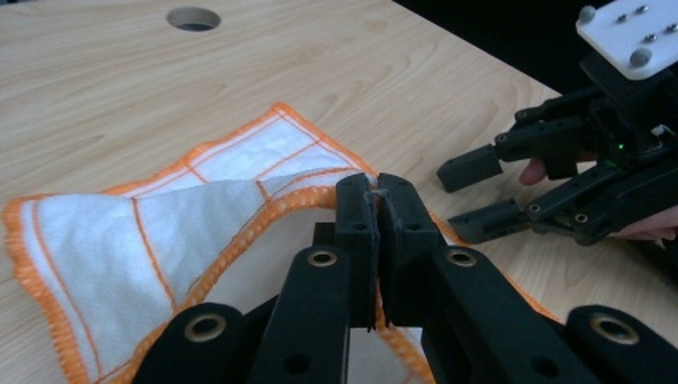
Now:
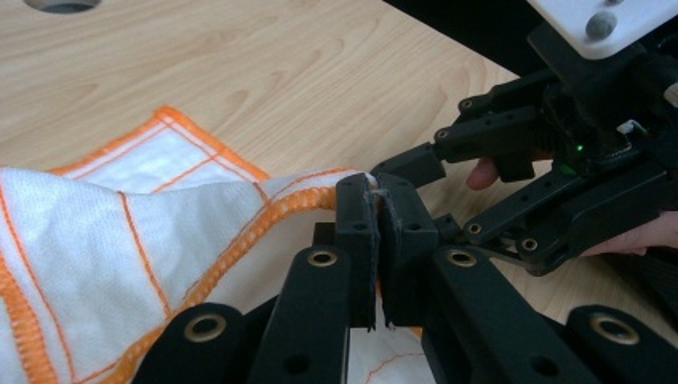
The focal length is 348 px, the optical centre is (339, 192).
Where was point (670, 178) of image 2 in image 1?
moved
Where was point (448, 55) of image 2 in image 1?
[498, 74]
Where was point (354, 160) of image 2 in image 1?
[424, 153]
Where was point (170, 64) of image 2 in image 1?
[277, 71]
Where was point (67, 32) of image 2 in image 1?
[201, 45]
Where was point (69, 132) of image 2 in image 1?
[213, 117]
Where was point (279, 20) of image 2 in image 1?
[356, 40]
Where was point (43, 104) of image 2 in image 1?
[193, 96]
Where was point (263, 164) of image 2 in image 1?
[354, 149]
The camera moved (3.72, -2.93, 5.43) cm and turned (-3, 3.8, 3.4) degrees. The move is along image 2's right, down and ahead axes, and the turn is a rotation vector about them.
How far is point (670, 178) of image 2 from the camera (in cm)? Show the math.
Match in image 1: it moved, so can't triangulate
Depth ≈ 12.0 cm
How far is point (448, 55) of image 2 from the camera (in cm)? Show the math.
Match in image 1: (498, 74)
Lens distortion: small
With the camera's turn undone = (498, 74) rotated by (3, -3.8, -3.4) degrees = (466, 48)
Shift in x = 466 - 448 = 18 px
Pixels from centre = 466 - 339 = 127 px
Depth = (focal length · move right - pixels from centre · move ahead) / shift = (348 · 3.72 - 127 · 5.43) / 18 = (1294.56 - 689.61) / 18 = 604.95 / 18 = 33.6 cm
